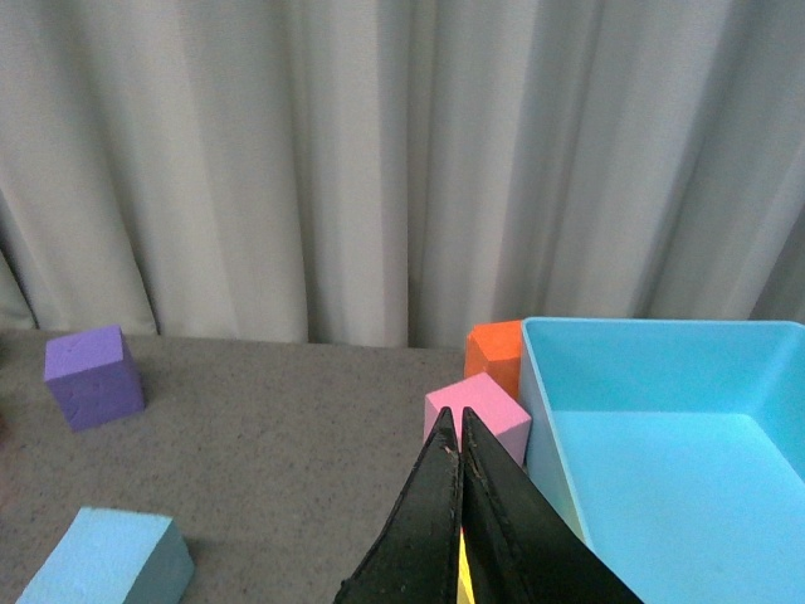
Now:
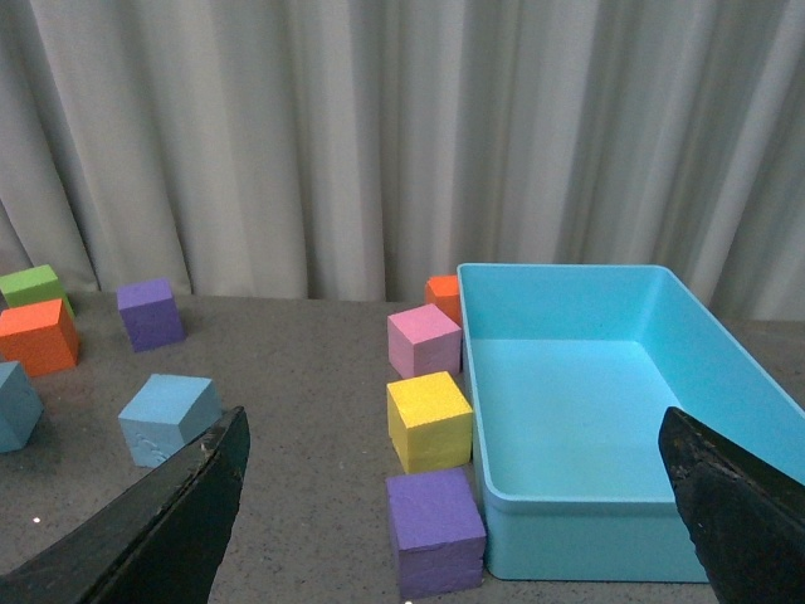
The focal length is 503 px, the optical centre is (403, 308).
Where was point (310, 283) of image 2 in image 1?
[310, 321]
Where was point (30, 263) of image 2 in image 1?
out of view
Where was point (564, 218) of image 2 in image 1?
[651, 247]
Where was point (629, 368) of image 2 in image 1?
[750, 459]
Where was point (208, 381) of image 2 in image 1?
[166, 522]
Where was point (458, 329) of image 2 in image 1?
[526, 417]
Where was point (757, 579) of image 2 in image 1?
on the gripper
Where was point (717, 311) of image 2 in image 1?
out of view
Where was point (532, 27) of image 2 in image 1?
out of view
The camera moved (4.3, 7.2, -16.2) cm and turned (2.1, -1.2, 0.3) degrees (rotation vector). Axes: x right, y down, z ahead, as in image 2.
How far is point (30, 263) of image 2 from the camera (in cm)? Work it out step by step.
In image 1: out of view, so can't triangulate
Estimated depth ≈ 70.0 cm
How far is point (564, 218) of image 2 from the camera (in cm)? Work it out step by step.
In image 1: (651, 247)
Lens distortion: small
Without the rotation = (651, 247) rotated by (-2.1, 1.2, -0.3) degrees = (663, 264)
Disparity in x = 663 - 564 = 99 px
Pixels from centre = 663 - 403 = 260 px
Depth = (focal length × move right - pixels from centre × move ahead) / disparity = (503 × 4.3 - 260 × (-16.2)) / 99 = (2162.9 - (-4212)) / 99 = 6374.9 / 99 = 64.4 cm
